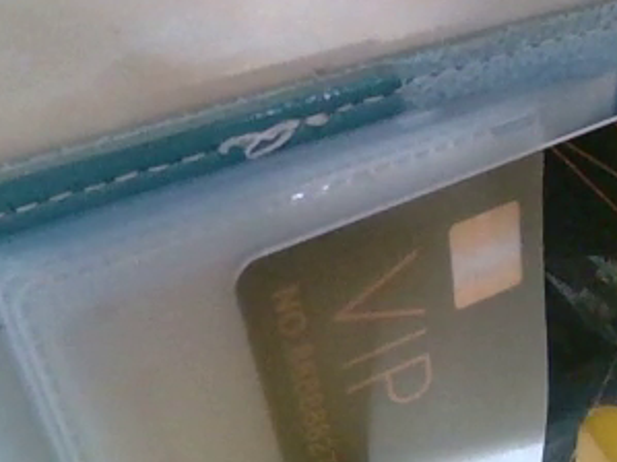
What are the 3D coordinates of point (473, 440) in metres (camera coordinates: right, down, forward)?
(0.020, 0.025, 0.095)

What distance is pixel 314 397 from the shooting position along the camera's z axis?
0.08 meters

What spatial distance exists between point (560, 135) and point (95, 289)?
0.05 meters

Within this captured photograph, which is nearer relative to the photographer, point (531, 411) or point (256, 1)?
point (256, 1)

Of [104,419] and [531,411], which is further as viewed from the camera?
[531,411]

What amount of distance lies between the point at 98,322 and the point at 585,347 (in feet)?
0.19

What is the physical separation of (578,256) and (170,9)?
51 millimetres

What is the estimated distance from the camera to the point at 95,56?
0.07 meters

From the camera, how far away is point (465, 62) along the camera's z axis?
0.266ft

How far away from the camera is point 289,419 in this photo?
84 millimetres

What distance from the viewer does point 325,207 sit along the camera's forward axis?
7.4 centimetres

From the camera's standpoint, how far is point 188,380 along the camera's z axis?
77mm

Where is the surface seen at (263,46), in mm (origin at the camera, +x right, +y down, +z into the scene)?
(-4, -17, 76)

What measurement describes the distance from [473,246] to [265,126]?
0.97 inches

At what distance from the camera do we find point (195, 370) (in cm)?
7.7

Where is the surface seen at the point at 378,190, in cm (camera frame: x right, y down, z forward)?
(0.7, -0.4, 7.6)

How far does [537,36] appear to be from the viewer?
3.30 inches

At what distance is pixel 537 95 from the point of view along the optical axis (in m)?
0.08

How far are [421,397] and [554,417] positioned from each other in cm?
2.2

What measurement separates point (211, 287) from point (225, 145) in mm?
13

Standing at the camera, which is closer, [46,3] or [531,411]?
[46,3]
